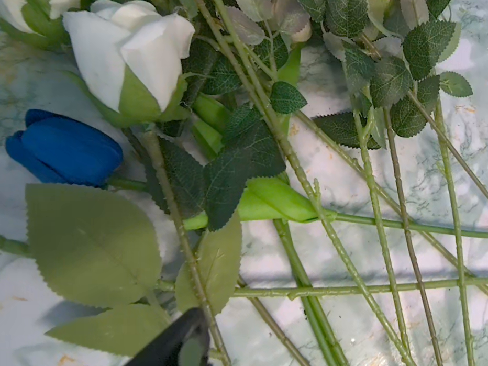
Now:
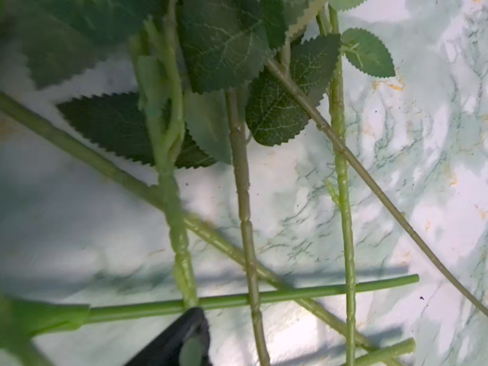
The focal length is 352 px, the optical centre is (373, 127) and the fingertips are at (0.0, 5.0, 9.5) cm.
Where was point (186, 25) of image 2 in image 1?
[374, 74]
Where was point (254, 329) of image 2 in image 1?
[407, 245]
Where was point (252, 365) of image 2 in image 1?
[408, 267]
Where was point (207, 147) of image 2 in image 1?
[376, 139]
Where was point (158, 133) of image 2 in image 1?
[361, 127]
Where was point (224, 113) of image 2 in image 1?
[383, 120]
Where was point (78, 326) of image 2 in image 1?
[332, 220]
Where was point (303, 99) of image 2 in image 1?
[424, 110]
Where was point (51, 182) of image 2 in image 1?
[311, 156]
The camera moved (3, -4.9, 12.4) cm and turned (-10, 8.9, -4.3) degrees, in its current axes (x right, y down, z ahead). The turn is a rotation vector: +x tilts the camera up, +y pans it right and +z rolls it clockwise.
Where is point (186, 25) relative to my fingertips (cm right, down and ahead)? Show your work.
In image 1: (374, 74)
Lens distortion: small
Corrected for the turn = (374, 74) rotated by (10, -8.9, 4.3) degrees = (324, 6)
Disparity in x = 324 - 186 = 138 px
Pixels from centre = 324 - 373 = -49 px
Depth = (focal length * move right - pixels from centre * move ahead) / disparity = (352 * 3 - (-49) * 12.4) / 138 = (1056 - (-607.6)) / 138 = 1663.6 / 138 = 12.1 cm
Right of the camera: about -6.5 cm
Down from the camera: about -3.3 cm
Offset = (right, down, depth) - fingertips = (-6.5, -3.3, 12.1) - (0.0, 5.0, 9.5) = (-6.5, -8.3, 2.6) cm
Would closing now pinch that exact spot? no
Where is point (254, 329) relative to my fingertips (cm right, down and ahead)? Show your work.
In image 1: (407, 245)
Lens distortion: small
Corrected for the turn = (407, 245) rotated by (10, -8.9, 4.3) degrees = (346, 180)
Disparity in y = 180 - 329 = -149 px
Pixels from centre = 180 - 127 = 53 px
Depth = (focal length * move down - pixels from centre * move ahead) / disparity = (352 * (-4.9) - 53 * 12.4) / (-149) = (-1724.8 - 657.2) / (-149) = -2382 / (-149) = 16.0 cm
Right of the camera: about -5.4 cm
Down from the camera: about 8.6 cm
Offset = (right, down, depth) - fingertips = (-5.4, 8.6, 16.0) - (0.0, 5.0, 9.5) = (-5.4, 3.6, 6.5) cm
Would closing now pinch that exact spot? no
